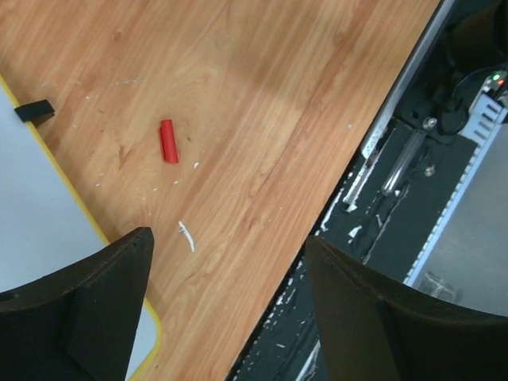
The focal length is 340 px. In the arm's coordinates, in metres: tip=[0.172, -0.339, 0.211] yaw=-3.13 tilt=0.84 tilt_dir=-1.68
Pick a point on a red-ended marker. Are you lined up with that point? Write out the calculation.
Red-ended marker: pixel (170, 155)
Spot straight below the gripper: (206, 203)
Gap right in the picture ≈ -0.035 m
Gap up in the picture ≈ 0.046 m
Picture right, in the arm's axes = (cos(yaw), sin(yaw)) = (cos(-3.13), sin(-3.13)) = (-1.000, -0.012)
Picture up, in the arm's axes = (-sin(yaw), cos(yaw)) = (0.012, -1.000)
Move = gap right · picture right + gap up · picture up = -0.035 · (-1.000, -0.012) + 0.046 · (0.012, -1.000) = (0.036, -0.046) m
Target = tip + move = (0.172, -0.339) + (0.036, -0.046) = (0.208, -0.385) m
Distance to move = √(0.036² + (-0.046)²) = 0.058 m
Lined up (within 0.02 m)? 0.058 ≥ 0.02, so no
